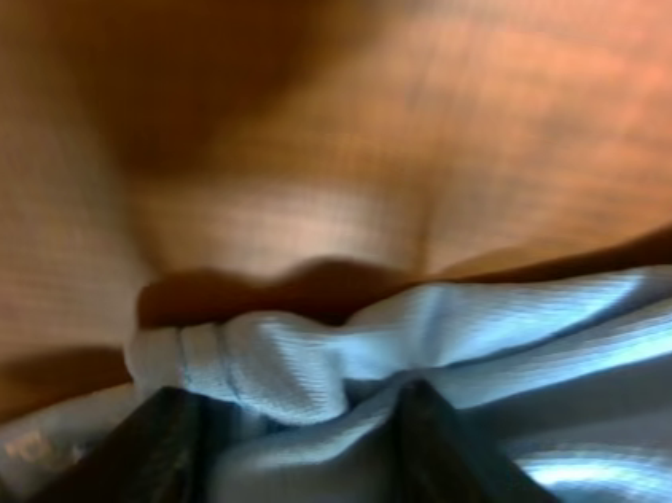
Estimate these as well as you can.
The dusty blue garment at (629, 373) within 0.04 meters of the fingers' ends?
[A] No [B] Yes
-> [A] No
